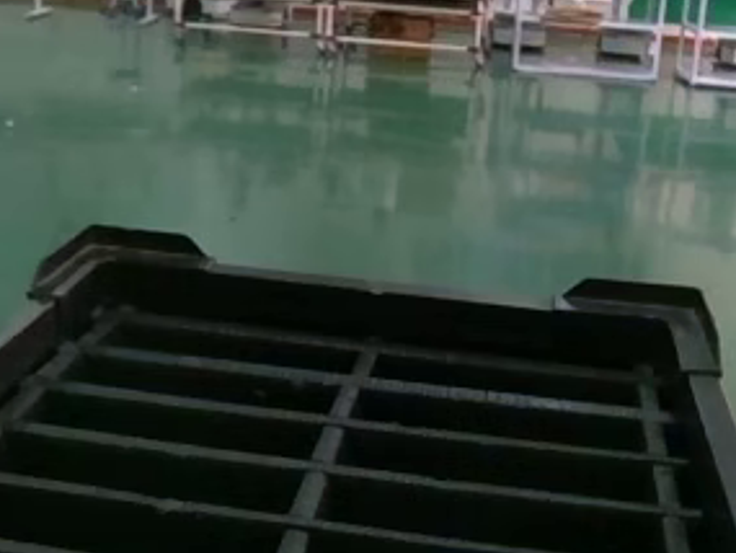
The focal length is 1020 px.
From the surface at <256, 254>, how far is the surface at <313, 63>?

11.1 ft.

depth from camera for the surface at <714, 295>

10.0 ft.

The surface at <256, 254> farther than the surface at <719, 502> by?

9.1 ft.

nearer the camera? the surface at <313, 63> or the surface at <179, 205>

The surface at <179, 205>.

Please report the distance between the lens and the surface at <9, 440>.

1.4 ft.

